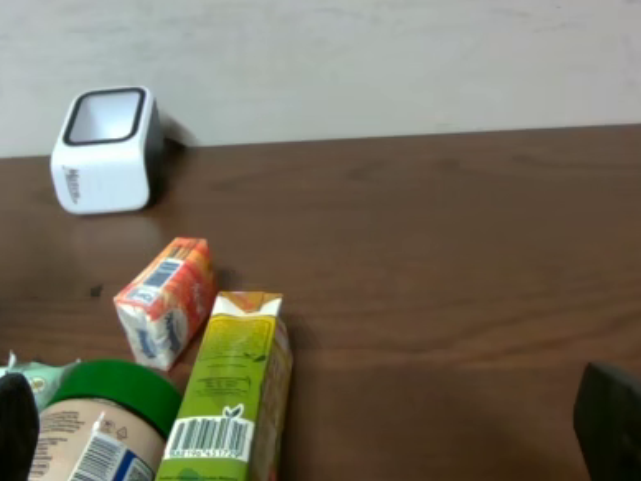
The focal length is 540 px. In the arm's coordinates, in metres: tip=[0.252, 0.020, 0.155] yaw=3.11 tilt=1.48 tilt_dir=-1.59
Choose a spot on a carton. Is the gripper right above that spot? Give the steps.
Carton: at (215, 478)
Going straight down, the gripper lands: below the picture
Error right in the picture ≈ -0.043 m
Error up in the picture ≈ 0.062 m
Picture right, in the arm's axes = (cos(yaw), sin(yaw)) = (cos(3.11), sin(3.11)) = (-1.000, 0.032)
Picture up, in the arm's axes = (-sin(yaw), cos(yaw)) = (-0.032, -1.000)
Move = error right * picture right + error up * picture up = -0.043 * (-1.000, 0.032) + 0.062 * (-0.032, -1.000) = (0.041, -0.063) m
Goal = tip + move = (0.252, 0.020) + (0.041, -0.063) = (0.293, -0.043) m
Distance to move = sqrt(0.041^2 + (-0.063)^2) = 0.075 m
Lined up (within 0.02 m)? 0.075 >= 0.02, so no
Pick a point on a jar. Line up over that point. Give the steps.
Jar: at (109, 414)
Going straight down, the gripper lands: below the picture
Error right in the picture ≈ -0.090 m
Error up in the picture ≈ 0.088 m
Picture right, in the arm's axes = (cos(yaw), sin(yaw)) = (cos(3.11), sin(3.11)) = (-1.000, 0.032)
Picture up, in the arm's axes = (-sin(yaw), cos(yaw)) = (-0.032, -1.000)
Move = error right * picture right + error up * picture up = -0.090 * (-1.000, 0.032) + 0.088 * (-0.032, -1.000) = (0.087, -0.091) m
Goal = tip + move = (0.252, 0.020) + (0.087, -0.091) = (0.339, -0.071) m
Distance to move = sqrt(0.087^2 + (-0.091)^2) = 0.126 m
Lined up already (within 0.02 m)? 0.126 >= 0.02, so no
